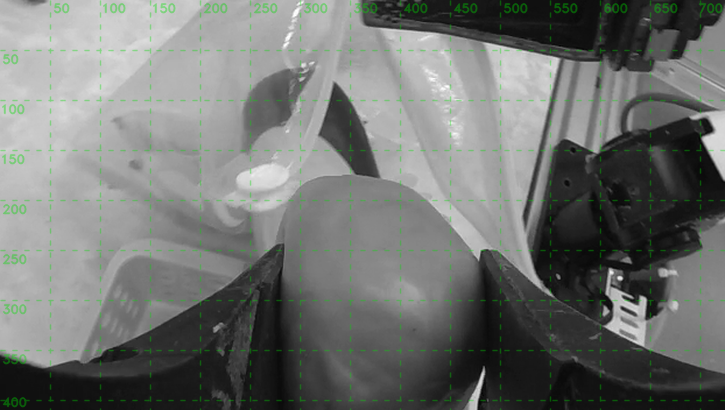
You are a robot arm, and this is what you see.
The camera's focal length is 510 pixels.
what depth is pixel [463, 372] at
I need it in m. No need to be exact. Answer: 0.11 m
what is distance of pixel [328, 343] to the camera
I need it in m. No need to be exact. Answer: 0.11 m
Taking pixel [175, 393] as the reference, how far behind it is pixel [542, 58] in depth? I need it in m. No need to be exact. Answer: 0.47 m
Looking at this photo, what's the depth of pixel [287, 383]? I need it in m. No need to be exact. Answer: 0.12 m
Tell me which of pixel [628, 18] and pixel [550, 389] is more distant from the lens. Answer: Pixel [628, 18]
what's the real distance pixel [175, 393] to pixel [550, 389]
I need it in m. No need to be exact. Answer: 0.06 m
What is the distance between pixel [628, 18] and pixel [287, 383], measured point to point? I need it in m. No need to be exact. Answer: 0.13 m
